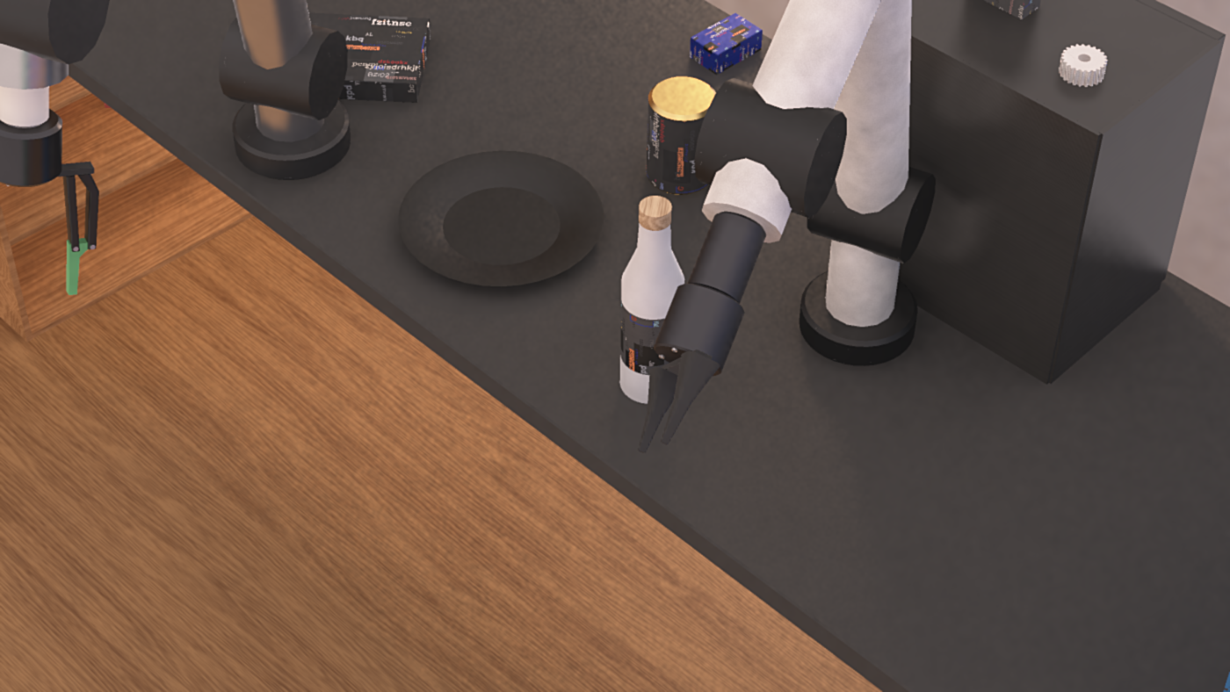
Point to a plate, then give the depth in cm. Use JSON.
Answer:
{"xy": [501, 218], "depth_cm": 238.7}

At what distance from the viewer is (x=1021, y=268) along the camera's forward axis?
2161 mm

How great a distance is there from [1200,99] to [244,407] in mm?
1596

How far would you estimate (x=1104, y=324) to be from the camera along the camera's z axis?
88.67 inches

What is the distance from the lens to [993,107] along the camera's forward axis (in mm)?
2075

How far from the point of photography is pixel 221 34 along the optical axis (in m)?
2.62

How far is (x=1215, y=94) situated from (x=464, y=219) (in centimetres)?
93.0

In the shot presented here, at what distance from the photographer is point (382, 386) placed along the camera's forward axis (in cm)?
327.8

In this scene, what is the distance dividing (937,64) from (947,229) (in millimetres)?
188

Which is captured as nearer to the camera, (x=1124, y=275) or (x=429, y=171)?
(x=1124, y=275)

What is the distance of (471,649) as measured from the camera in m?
2.94

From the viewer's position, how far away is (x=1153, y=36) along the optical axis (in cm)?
210.5

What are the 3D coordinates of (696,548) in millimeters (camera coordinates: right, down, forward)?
(76, 190, 2098)

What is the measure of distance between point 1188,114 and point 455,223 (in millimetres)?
765

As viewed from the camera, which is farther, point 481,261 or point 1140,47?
point 481,261

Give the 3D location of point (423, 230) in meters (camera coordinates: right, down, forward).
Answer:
(-0.202, -0.122, 2.361)

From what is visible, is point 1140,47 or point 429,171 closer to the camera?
point 1140,47

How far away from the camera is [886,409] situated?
86.42 inches

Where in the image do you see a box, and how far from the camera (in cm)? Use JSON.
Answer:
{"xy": [726, 43], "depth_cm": 256.9}
